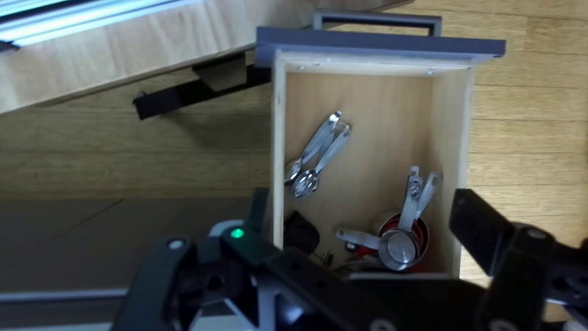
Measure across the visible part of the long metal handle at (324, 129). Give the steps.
True size ≈ 10.1 cm
Edges: (301, 162), (339, 111)
Apparent size = √((339 − 301)² + (162 − 111)²) = 64 px
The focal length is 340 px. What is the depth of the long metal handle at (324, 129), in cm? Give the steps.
Distance from the camera = focal length × true size / apparent size = 340 × 10.1 / 64 = 53.7 cm
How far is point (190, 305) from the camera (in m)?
0.112
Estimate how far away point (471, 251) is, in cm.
14.2
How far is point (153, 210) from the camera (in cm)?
101.8
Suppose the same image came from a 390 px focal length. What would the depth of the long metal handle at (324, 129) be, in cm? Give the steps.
Distance from the camera = focal length × true size / apparent size = 390 × 10.1 / 64 = 61.5 cm
